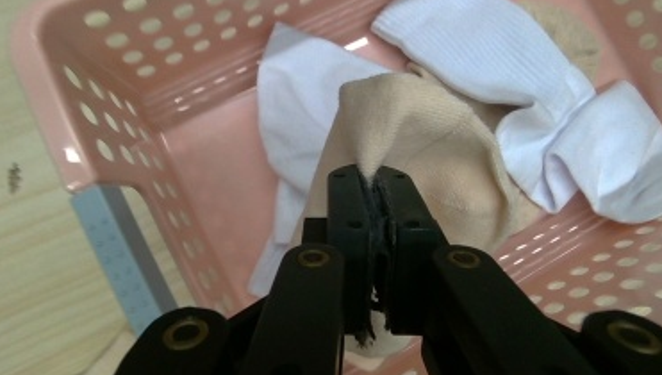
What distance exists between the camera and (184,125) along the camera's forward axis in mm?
211

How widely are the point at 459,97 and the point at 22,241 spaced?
24.6 cm

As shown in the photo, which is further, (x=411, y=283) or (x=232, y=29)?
(x=232, y=29)

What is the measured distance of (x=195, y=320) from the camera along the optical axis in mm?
62

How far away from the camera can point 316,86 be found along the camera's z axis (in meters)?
0.200

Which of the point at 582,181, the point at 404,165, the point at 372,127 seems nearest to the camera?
the point at 372,127

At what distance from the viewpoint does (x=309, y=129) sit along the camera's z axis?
0.624ft

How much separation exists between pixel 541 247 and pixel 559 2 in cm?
15.2

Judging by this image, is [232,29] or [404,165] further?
[232,29]

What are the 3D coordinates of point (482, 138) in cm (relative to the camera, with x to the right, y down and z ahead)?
(5.2, -1.7, 13.1)

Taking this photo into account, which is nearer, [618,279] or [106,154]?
[106,154]

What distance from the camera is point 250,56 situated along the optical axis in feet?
0.705

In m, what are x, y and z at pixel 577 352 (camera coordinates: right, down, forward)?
(0.033, 0.022, 0.052)

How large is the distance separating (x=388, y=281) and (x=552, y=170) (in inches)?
6.57

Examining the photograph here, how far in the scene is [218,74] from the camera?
0.213 metres

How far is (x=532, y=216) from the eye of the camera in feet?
0.717

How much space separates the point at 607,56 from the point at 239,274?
256mm

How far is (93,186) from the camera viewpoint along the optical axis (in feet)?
0.415

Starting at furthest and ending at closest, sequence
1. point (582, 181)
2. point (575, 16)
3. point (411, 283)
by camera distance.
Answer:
point (575, 16) > point (582, 181) > point (411, 283)

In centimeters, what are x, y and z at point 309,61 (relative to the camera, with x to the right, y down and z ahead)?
(-1.1, -6.6, 20.3)

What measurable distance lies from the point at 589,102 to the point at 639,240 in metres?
0.081

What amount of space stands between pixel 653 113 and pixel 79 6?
0.303m

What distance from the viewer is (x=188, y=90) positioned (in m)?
0.211
